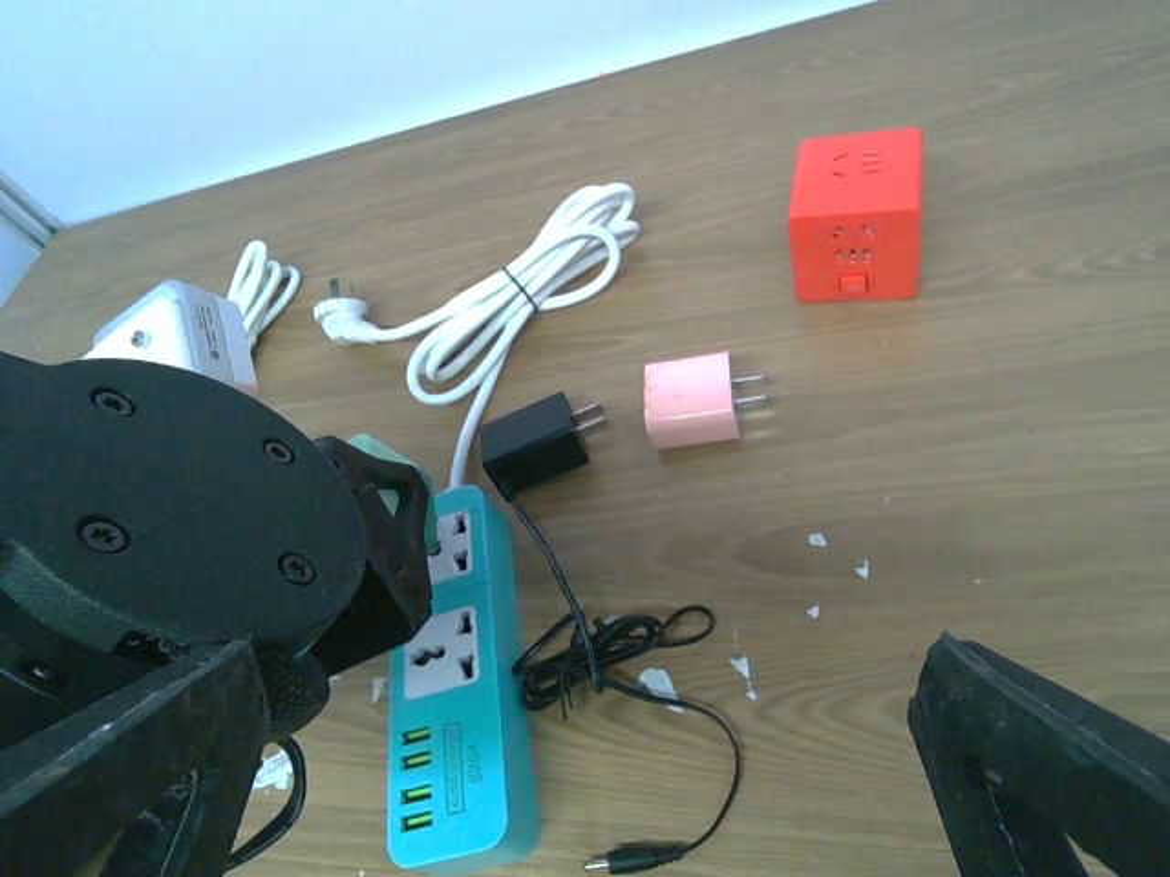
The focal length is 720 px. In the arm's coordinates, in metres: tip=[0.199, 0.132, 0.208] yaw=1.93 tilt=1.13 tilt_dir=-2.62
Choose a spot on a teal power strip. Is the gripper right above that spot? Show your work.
Teal power strip: at (465, 808)
Spot straight below the gripper: (776, 859)
Error right in the image ≈ -0.106 m
Error up in the image ≈ 0.017 m
Image right, in the arm's axes = (cos(yaw), sin(yaw)) = (cos(1.93), sin(1.93)) = (-0.352, 0.936)
Image up, in the arm's axes = (-sin(yaw), cos(yaw)) = (-0.936, -0.352)
Move = error right × image right + error up × image up = -0.106 × (-0.352, 0.936) + 0.017 × (-0.936, -0.352) = (0.021, -0.105) m
New position = tip + move = (0.199, 0.132) + (0.021, -0.105) = (0.220, 0.027) m
Length of the move = √(0.021² + (-0.105)²) = 0.107 m
Lined up (within 0.02 m)? 0.107 ≥ 0.02, so no
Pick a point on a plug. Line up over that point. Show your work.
Plug: at (534, 443)
Spot straight below the gripper: (776, 859)
Error right in the image ≈ -0.083 m
Error up in the image ≈ 0.177 m
Image right, in the arm's axes = (cos(yaw), sin(yaw)) = (cos(1.93), sin(1.93)) = (-0.352, 0.936)
Image up, in the arm's axes = (-sin(yaw), cos(yaw)) = (-0.936, -0.352)
Move = error right × image right + error up × image up = -0.083 × (-0.352, 0.936) + 0.177 × (-0.936, -0.352) = (-0.136, -0.140) m
New position = tip + move = (0.199, 0.132) + (-0.136, -0.140) = (0.063, -0.008) m
Length of the move = √((-0.136)² + (-0.140)²) = 0.195 m
Lined up to begin with (within 0.02 m)? 0.195 ≥ 0.02, so no
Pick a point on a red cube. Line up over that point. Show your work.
Red cube: at (854, 211)
Spot straight below the gripper: (776, 859)
Error right in the image ≈ 0.083 m
Error up in the image ≈ 0.249 m
Image right, in the arm's axes = (cos(yaw), sin(yaw)) = (cos(1.93), sin(1.93)) = (-0.352, 0.936)
Image up, in the arm's axes = (-sin(yaw), cos(yaw)) = (-0.936, -0.352)
Move = error right × image right + error up × image up = 0.083 × (-0.352, 0.936) + 0.249 × (-0.936, -0.352) = (-0.262, -0.010) m
New position = tip + move = (0.199, 0.132) + (-0.262, -0.010) = (-0.063, 0.122) m
Length of the move = √((-0.262)² + (-0.010)²) = 0.262 m
Lined up to begin with (within 0.02 m)? 0.262 ≥ 0.02, so no
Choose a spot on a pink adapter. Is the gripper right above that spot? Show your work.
Pink adapter: at (691, 406)
Spot straight below the gripper: (776, 859)
Error right in the image ≈ -0.006 m
Error up in the image ≈ 0.182 m
Image right, in the arm's axes = (cos(yaw), sin(yaw)) = (cos(1.93), sin(1.93)) = (-0.352, 0.936)
Image up, in the arm's axes = (-sin(yaw), cos(yaw)) = (-0.936, -0.352)
Move = error right × image right + error up × image up = -0.006 × (-0.352, 0.936) + 0.182 × (-0.936, -0.352) = (-0.168, -0.070) m
New position = tip + move = (0.199, 0.132) + (-0.168, -0.070) = (0.031, 0.062) m
Length of the move = √((-0.168)² + (-0.070)²) = 0.182 m
Lined up (within 0.02 m)? 0.182 ≥ 0.02, so no
